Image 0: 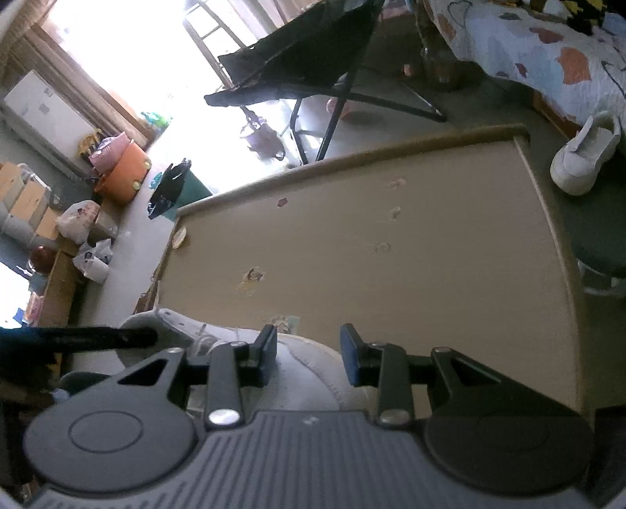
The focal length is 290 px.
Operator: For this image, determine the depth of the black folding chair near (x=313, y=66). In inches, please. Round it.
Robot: 26
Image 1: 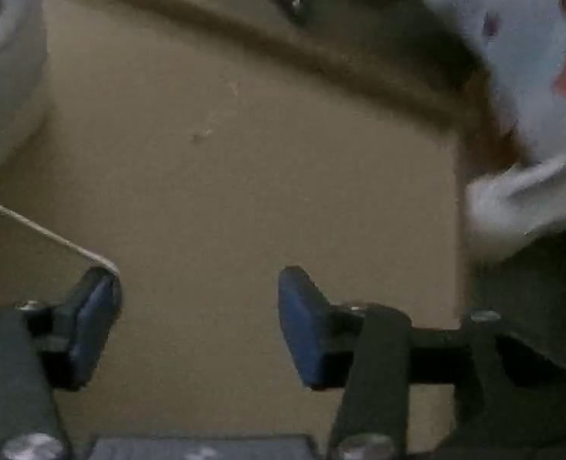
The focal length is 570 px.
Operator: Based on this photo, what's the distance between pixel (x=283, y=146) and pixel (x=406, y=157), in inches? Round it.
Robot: 3
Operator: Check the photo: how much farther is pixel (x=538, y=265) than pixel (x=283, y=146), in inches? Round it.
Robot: 13
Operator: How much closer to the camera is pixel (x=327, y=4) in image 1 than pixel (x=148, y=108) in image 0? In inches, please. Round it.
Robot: 54
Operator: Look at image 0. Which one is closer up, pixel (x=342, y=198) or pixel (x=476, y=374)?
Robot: pixel (x=476, y=374)
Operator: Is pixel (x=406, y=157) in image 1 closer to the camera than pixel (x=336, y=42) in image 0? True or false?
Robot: True.
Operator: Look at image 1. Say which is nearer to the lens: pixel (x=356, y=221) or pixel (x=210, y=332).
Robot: pixel (x=210, y=332)
